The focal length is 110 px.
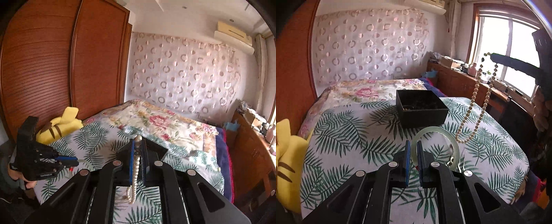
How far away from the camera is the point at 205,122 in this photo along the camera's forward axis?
71.88 inches

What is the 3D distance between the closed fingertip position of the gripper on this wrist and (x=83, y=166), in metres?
0.282

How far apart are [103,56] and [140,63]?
1268 millimetres

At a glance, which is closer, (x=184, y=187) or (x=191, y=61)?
(x=184, y=187)

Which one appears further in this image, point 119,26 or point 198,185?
point 119,26

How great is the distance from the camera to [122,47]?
1179 mm

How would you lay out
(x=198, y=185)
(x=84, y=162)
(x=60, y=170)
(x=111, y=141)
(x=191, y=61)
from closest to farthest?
(x=198, y=185)
(x=60, y=170)
(x=84, y=162)
(x=111, y=141)
(x=191, y=61)

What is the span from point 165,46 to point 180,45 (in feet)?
0.943

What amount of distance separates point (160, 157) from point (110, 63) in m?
1.185

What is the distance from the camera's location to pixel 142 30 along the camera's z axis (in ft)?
5.776

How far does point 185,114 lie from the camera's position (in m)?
2.014

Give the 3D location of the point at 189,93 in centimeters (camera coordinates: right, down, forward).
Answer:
(99.7, -43.0, 184.2)

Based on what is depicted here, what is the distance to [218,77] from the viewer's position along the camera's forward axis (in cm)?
142.7

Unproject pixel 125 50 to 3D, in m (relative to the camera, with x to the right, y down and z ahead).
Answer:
(-0.176, -0.929, 1.303)

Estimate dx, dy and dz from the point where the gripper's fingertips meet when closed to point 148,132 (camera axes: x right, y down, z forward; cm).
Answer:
(10.1, 11.1, 85.7)

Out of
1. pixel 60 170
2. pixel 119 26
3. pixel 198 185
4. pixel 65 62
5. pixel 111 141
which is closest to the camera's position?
pixel 198 185

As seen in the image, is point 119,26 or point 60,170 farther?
point 119,26

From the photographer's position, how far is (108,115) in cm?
107.8

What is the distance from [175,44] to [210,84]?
100.6 centimetres

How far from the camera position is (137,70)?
2.186 m

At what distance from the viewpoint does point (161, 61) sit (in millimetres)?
1862

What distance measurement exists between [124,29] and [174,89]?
1.414m

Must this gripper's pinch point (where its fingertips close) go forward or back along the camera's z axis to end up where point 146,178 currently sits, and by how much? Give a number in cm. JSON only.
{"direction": "back", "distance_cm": 5.9}

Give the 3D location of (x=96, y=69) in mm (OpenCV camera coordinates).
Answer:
(-439, -500, 997)

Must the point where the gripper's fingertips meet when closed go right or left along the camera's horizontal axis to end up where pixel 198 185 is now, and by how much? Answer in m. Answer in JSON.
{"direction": "right", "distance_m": 0.043}

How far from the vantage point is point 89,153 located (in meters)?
0.354

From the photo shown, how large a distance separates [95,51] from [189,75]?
5.367 feet
